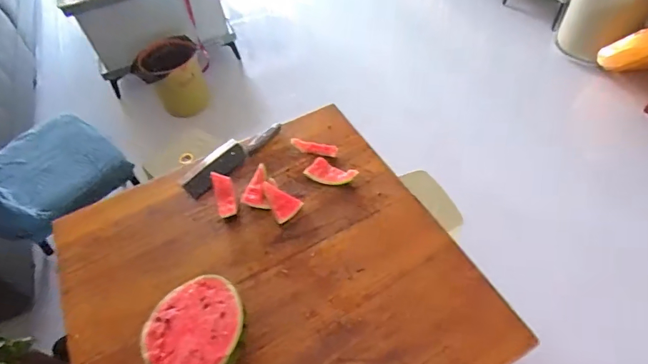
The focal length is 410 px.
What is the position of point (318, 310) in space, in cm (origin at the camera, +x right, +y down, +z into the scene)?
(-1.1, 24.6, 78.2)

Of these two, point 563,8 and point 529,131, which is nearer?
point 563,8

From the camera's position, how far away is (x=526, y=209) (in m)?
2.39

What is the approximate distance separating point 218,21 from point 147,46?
333mm

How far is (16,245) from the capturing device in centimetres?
129.6

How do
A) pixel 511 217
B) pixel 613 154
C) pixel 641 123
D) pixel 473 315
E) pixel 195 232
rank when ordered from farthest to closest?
pixel 511 217 > pixel 613 154 > pixel 641 123 > pixel 195 232 > pixel 473 315

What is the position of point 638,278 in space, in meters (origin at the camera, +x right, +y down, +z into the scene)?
(1.447, 0.444, 1.876)

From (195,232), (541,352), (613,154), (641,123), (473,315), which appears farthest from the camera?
(541,352)

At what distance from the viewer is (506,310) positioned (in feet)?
2.38

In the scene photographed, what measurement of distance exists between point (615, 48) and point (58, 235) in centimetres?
198.9

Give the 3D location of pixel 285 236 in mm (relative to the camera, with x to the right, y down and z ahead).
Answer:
(-84, 118, 887)

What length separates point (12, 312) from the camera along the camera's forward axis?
134.8 cm

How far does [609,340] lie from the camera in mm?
1947

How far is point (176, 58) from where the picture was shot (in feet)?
5.50

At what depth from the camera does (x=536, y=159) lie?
227.9 centimetres

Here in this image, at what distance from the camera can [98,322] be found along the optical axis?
0.81m

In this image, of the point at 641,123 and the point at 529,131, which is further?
the point at 529,131

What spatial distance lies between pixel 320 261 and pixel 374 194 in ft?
0.65

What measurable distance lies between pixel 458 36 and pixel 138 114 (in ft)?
6.26

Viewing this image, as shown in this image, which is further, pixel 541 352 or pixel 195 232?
pixel 541 352

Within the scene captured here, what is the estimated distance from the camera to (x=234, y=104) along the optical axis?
202.6 cm

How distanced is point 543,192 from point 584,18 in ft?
3.16

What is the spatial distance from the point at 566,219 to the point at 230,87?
1.89 meters
